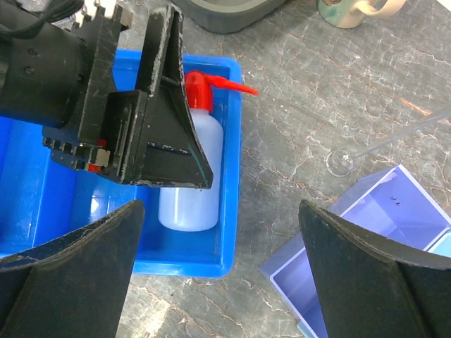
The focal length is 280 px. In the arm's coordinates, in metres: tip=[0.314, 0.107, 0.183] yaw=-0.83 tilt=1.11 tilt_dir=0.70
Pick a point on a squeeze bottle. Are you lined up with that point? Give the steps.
Squeeze bottle: pixel (187, 209)
Going straight down, the gripper lands at: (212, 220)
Error right in the image ≈ -0.024 m
Error up in the image ≈ 0.010 m
Image right, in the arm's axes = (cos(yaw), sin(yaw)) = (cos(-0.83), sin(-0.83)) = (0.675, -0.738)
Image up, in the arm's axes = (-sin(yaw), cos(yaw)) = (0.738, 0.675)
Move = error right × image right + error up × image up = -0.024 × (0.675, -0.738) + 0.010 × (0.738, 0.675) = (-0.009, 0.024) m
Target = tip + move = (0.314, 0.107) + (-0.009, 0.024) = (0.305, 0.131) m
Distance to move = √((-0.009)² + 0.024²) = 0.026 m
Lined up (within 0.02 m)? 0.026 ≥ 0.02, so no
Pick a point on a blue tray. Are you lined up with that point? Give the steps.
Blue tray: pixel (49, 200)
Going straight down, the gripper lands at: (212, 220)
Error right in the image ≈ -0.154 m
Error up in the image ≈ 0.019 m
Image right, in the arm's axes = (cos(yaw), sin(yaw)) = (cos(-0.83), sin(-0.83)) = (0.675, -0.738)
Image up, in the arm's axes = (-sin(yaw), cos(yaw)) = (0.738, 0.675)
Move = error right × image right + error up × image up = -0.154 × (0.675, -0.738) + 0.019 × (0.738, 0.675) = (-0.090, 0.126) m
Target = tip + move = (0.314, 0.107) + (-0.090, 0.126) = (0.224, 0.233) m
Distance to move = √((-0.090)² + 0.126²) = 0.155 m
Lined up (within 0.02 m)? 0.155 ≥ 0.02, so no
